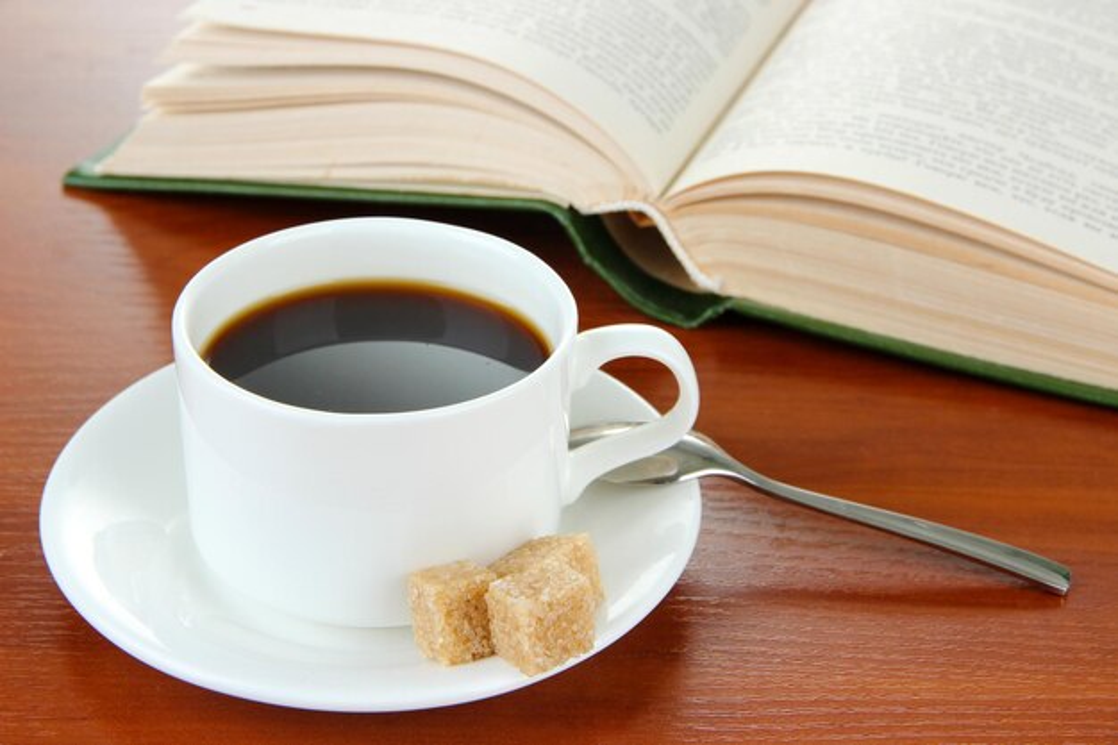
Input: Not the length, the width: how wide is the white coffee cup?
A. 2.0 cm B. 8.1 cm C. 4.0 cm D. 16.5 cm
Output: B. 8.1 cm
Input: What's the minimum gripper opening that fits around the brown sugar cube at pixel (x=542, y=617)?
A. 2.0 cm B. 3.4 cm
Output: A. 2.0 cm
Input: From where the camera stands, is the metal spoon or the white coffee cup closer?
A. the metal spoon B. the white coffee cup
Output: B. the white coffee cup
